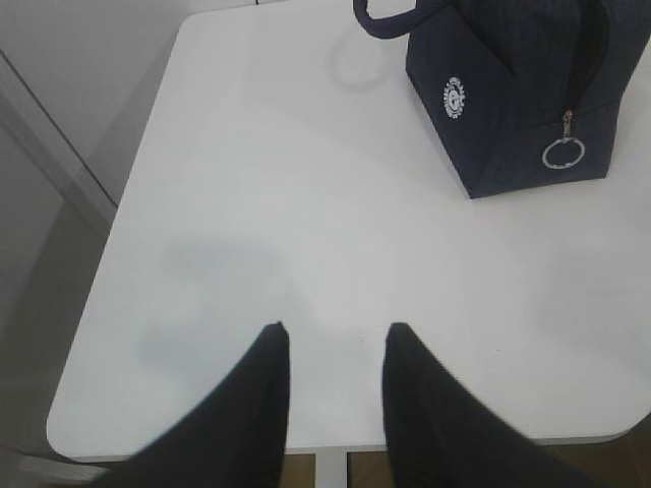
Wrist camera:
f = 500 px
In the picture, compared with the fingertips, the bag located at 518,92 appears higher.
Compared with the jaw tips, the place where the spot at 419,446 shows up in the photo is lower.
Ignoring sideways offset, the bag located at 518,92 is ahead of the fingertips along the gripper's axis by 10.3 in.
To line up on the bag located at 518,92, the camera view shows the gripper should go up.
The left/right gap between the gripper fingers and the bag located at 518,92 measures 5.1 in right.
